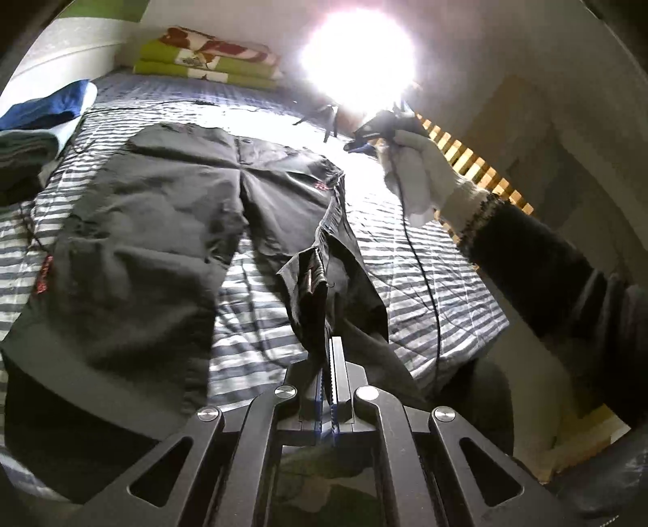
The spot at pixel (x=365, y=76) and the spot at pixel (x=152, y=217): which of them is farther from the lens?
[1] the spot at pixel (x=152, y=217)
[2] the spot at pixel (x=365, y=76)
2
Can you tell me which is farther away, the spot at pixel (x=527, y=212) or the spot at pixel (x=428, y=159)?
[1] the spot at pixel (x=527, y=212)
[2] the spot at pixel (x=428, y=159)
1
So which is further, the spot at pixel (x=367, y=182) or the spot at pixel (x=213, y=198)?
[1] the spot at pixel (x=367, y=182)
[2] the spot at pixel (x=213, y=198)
1
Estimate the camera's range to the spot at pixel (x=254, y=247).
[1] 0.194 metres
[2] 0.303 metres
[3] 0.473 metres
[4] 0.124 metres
2
